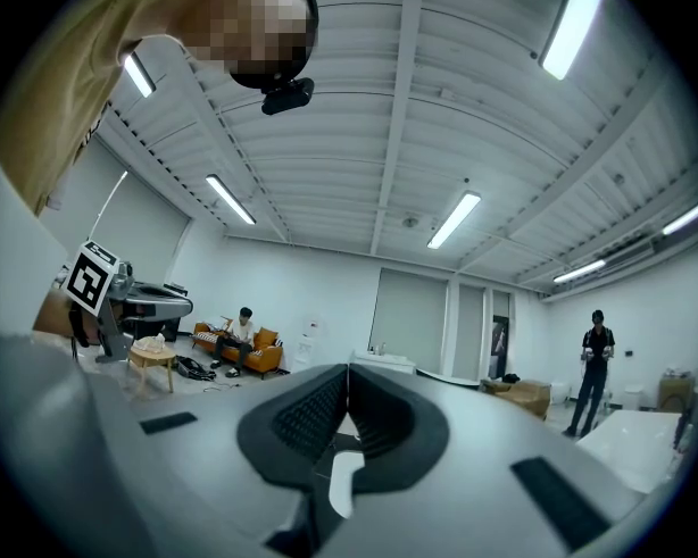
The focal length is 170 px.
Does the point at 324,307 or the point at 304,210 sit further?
the point at 324,307

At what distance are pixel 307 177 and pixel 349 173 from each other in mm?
554

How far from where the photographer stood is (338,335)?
9.764 feet

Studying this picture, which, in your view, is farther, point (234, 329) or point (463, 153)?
point (234, 329)

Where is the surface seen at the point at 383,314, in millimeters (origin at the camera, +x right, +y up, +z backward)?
(646, -655, -3125)

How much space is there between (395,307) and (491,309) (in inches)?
85.64

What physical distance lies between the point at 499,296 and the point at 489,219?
7.766 ft

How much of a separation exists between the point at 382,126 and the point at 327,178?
0.917 m

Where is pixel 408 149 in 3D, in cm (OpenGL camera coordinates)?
(56.8, 123.4, -137.1)

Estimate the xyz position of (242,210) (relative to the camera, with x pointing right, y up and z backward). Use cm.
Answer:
(-160.4, 104.2, -226.7)

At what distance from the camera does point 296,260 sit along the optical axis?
346.5 cm

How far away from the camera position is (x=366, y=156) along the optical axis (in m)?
1.536

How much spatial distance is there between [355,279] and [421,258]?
1.354m

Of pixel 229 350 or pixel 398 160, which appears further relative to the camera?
pixel 229 350

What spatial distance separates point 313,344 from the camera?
9.045 ft

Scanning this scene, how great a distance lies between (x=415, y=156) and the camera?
141.9cm

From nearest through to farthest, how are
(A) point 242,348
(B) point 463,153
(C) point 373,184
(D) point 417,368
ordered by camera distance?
(B) point 463,153 → (C) point 373,184 → (A) point 242,348 → (D) point 417,368

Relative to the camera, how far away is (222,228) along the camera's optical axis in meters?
3.640

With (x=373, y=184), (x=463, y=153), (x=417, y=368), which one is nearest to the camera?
(x=463, y=153)

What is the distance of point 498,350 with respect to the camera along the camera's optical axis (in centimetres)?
290.8

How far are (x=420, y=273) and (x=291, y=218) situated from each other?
8.739 ft

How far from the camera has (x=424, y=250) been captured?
306.9cm

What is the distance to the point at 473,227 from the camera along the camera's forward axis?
6.636ft
